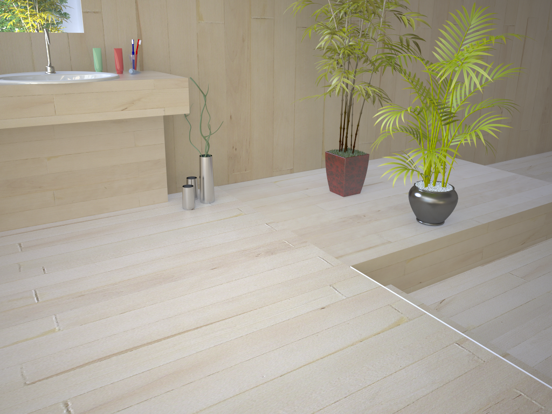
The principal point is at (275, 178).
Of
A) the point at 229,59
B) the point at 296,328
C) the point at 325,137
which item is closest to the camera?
the point at 296,328

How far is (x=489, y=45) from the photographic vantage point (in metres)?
4.40

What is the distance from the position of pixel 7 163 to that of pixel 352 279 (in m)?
1.78

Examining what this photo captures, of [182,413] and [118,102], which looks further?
[118,102]

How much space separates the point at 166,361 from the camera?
1.50 metres

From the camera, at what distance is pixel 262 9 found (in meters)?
3.07

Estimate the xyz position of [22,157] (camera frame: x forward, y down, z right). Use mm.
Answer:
(2415, -107, -1281)

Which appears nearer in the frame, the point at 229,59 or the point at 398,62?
the point at 229,59

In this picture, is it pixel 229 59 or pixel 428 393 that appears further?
pixel 229 59

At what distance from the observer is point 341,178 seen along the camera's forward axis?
2992mm

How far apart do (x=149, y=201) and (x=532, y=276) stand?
2.21 m

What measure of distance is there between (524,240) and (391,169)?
1.12 metres

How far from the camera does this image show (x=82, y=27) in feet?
8.33

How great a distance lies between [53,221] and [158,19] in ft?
4.17

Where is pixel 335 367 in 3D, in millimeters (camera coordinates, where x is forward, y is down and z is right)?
(1479, 588, 183)

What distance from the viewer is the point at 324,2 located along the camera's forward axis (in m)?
3.32

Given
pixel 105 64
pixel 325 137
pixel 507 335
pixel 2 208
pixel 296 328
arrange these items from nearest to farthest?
pixel 296 328
pixel 507 335
pixel 2 208
pixel 105 64
pixel 325 137

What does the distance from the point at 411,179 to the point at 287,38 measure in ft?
4.56

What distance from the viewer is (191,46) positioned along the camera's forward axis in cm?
288

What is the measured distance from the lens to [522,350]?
6.53ft

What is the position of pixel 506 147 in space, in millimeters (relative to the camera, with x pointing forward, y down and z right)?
(4977, -323, 2409)

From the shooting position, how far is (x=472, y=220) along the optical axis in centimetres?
268

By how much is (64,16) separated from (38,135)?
0.63m
